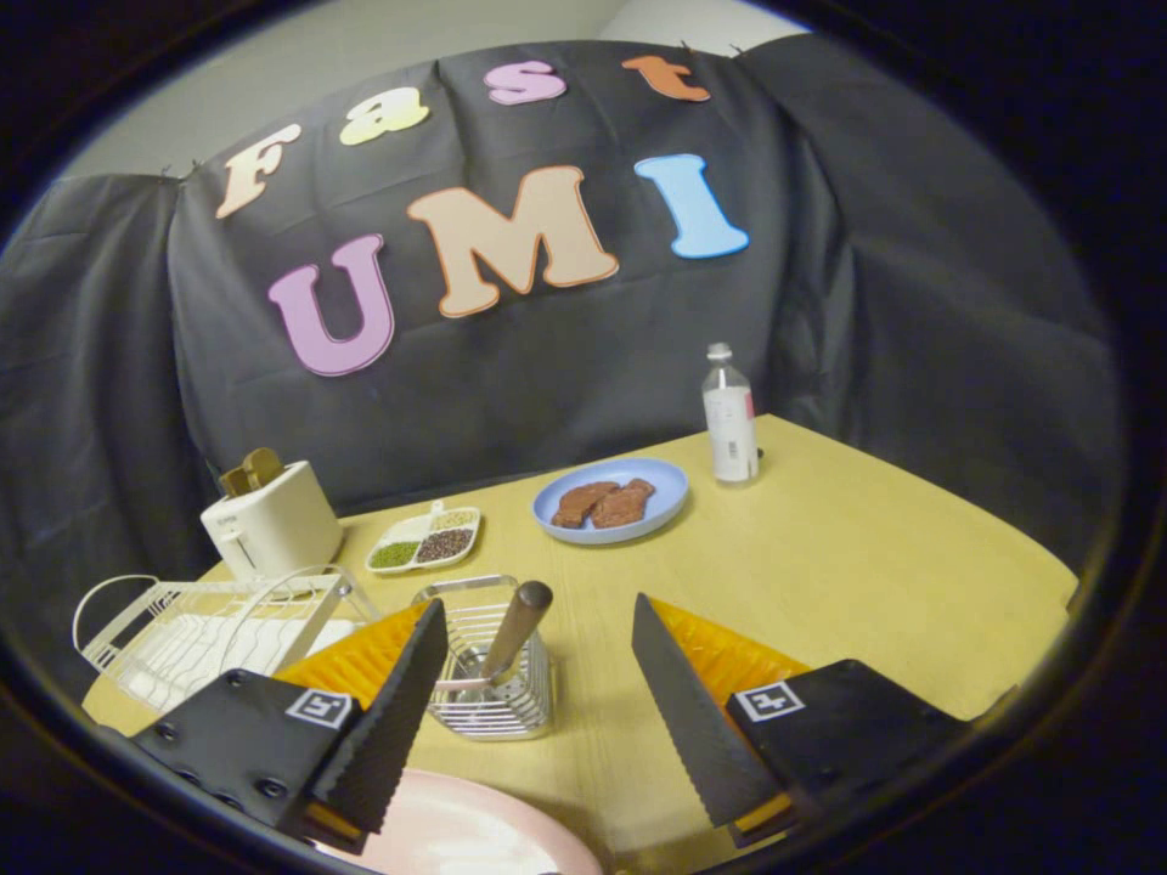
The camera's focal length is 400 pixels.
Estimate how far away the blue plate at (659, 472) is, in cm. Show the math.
True span ≈ 20.0 cm
Edges: (535, 517), (688, 486)
Span in pixels = √((688 - 535)² + (517 - 486)²) = 156 px
Distance = focal length × true span / span in pixels = 400 × 20.0 / 156 = 51.3 cm
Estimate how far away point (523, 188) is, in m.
0.638
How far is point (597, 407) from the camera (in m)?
0.761
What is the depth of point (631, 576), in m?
0.359
